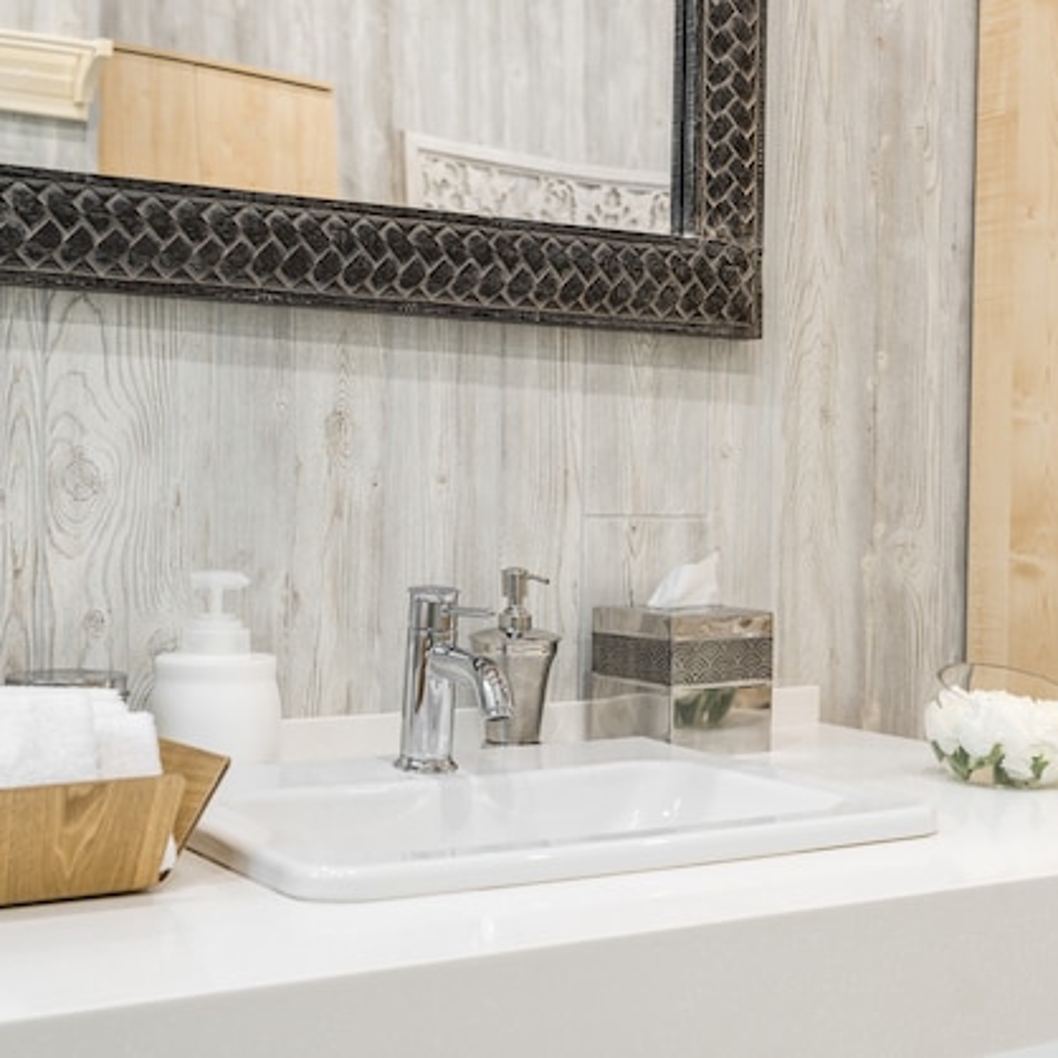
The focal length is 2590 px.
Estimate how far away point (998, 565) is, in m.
2.698
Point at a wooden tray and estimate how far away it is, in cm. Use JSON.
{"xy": [8, 841], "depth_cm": 168.2}
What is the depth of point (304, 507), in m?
2.284
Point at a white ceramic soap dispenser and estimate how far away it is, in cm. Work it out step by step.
Pixel: (218, 682)
Opposite edges: (201, 573), (234, 760)
Apparent size = sqrt((234 - 201)**2 + (760 - 573)**2) = 190 px
Actual size ~ 15.7 cm
Depth = focal length * actual size / apparent size = 2590 * 15.7 / 190 = 214.0 cm
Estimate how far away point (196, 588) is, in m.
2.218
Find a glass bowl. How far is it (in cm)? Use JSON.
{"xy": [1006, 725], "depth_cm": 220.9}
